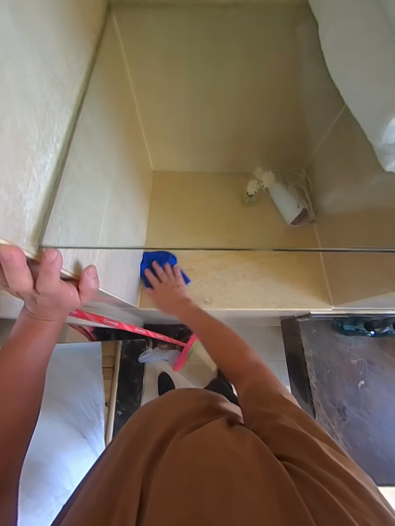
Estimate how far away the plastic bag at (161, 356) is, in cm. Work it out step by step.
Endpoints: (139, 355), (178, 357)
Actual size ≈ 25.5 cm
Size in the image = sqrt((178 - 139)^2 + (357 - 355)^2) = 39 px
Focal length ≈ 200 px
Distance from the camera = focal length * actual size / size in the image = 200 * 25.5 / 39 = 130.8 cm
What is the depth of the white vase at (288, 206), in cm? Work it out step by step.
Endpoints: (275, 182), (302, 223)
Actual size ≈ 16.5 cm
Size in the image = sqrt((302 - 275)^2 + (223 - 182)^2) = 49 px
Distance from the camera = focal length * actual size / size in the image = 200 * 16.5 / 49 = 67.3 cm
